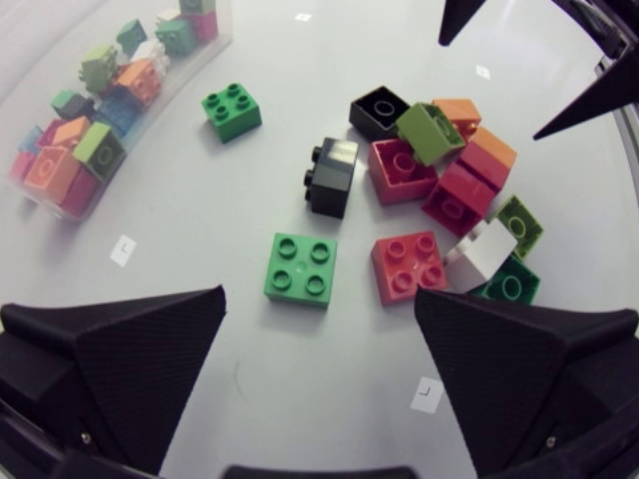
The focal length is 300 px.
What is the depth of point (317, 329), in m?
0.148
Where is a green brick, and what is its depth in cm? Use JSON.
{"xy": [300, 272], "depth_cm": 14.1}
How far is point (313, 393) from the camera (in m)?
0.134
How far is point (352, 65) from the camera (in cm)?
23.5
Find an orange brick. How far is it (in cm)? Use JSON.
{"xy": [140, 79], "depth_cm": 17.0}
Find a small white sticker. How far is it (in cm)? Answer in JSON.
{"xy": [430, 387], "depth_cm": 13.4}
